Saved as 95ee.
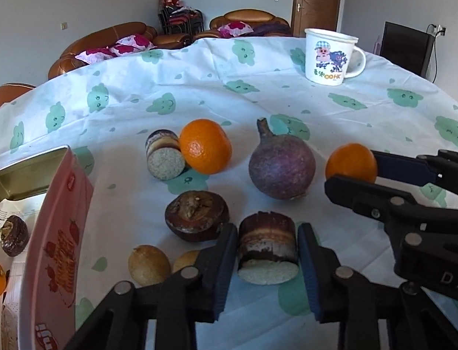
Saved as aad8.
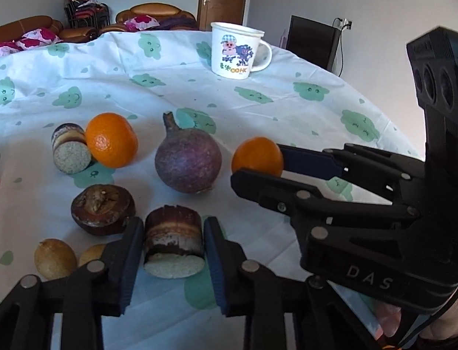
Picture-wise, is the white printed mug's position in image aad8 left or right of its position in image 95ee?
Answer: left
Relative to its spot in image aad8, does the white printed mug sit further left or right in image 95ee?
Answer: right
